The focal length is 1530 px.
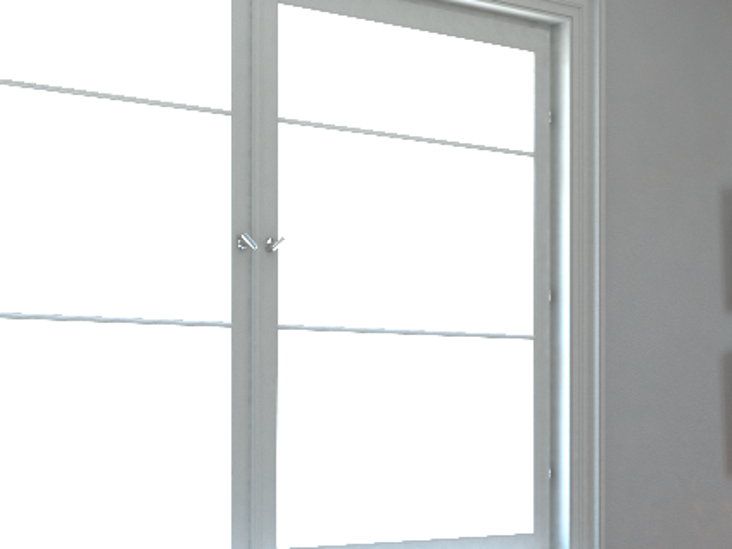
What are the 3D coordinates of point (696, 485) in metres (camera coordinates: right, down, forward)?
(1.09, 0.70, 5.12)

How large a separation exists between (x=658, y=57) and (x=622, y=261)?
690 millimetres

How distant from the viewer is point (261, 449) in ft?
13.3

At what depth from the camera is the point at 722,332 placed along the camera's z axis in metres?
5.25

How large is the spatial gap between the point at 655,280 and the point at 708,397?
463 millimetres

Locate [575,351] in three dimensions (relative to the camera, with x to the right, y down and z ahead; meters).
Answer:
(0.64, 0.24, 4.77)

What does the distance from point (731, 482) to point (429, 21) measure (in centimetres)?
191

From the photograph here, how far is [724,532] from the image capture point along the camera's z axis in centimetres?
520

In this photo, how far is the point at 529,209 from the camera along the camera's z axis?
479 cm

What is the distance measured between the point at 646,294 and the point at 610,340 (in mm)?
232

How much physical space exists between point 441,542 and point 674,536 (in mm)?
989

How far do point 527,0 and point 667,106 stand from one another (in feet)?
2.29

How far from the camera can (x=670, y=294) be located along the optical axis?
5.10 metres

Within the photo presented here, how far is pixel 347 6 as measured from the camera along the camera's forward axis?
14.3 ft

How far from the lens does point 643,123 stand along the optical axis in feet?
16.6

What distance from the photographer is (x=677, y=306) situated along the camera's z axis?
201 inches

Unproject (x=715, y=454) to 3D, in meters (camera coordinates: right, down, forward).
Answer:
(1.16, 0.61, 5.19)

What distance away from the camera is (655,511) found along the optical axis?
499 centimetres
